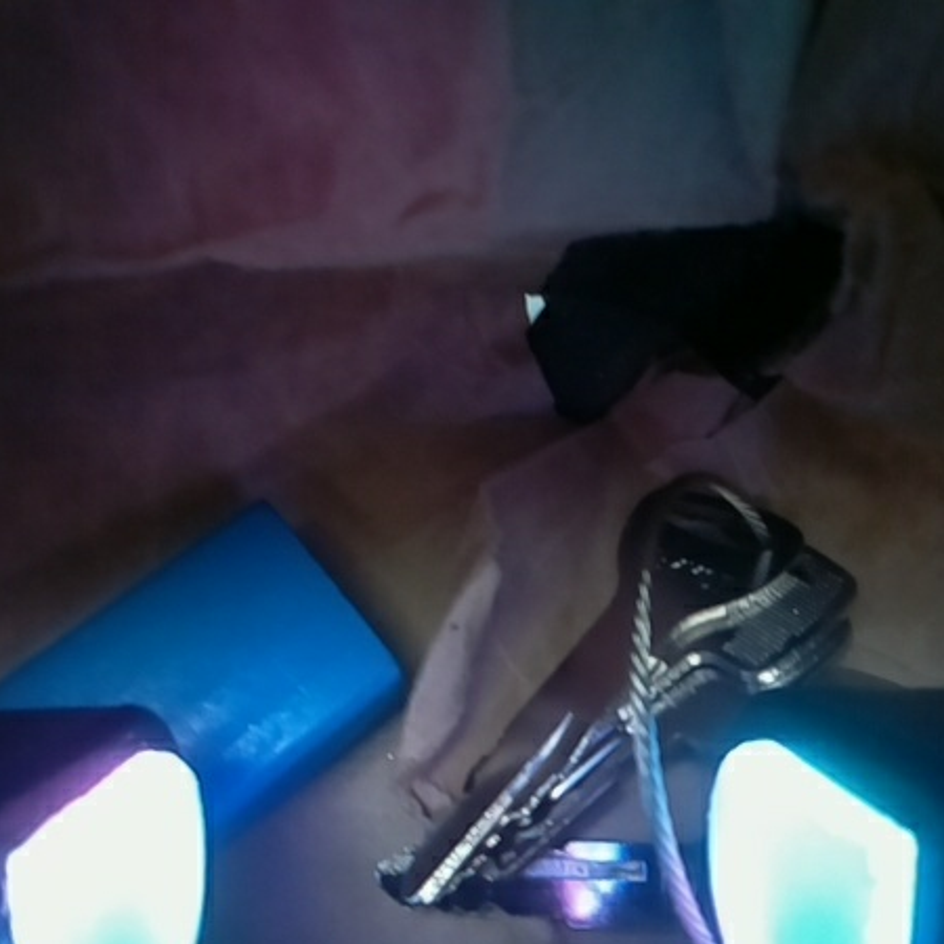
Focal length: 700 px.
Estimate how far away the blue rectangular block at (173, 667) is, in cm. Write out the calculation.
Physical size ≈ 2.9 cm
Edge pixels: (122, 596), (267, 800)
Size in pixels = sqrt((267 - 122)^2 + (800 - 596)^2) = 250 px
Depth = focal length * physical size / size in pixels = 700 * 2.9 / 250 = 8.1 cm
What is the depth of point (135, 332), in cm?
8.3
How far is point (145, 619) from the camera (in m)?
0.080
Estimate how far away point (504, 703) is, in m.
0.084
